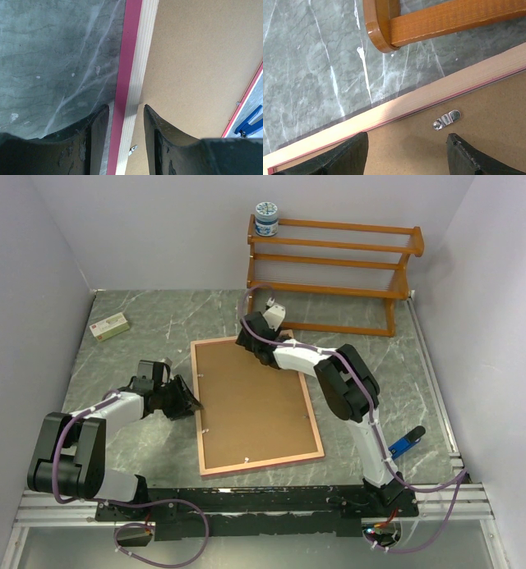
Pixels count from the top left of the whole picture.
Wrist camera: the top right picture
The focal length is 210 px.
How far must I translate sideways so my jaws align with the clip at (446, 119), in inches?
right: 1.1 in

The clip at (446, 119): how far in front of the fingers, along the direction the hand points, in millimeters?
15 mm

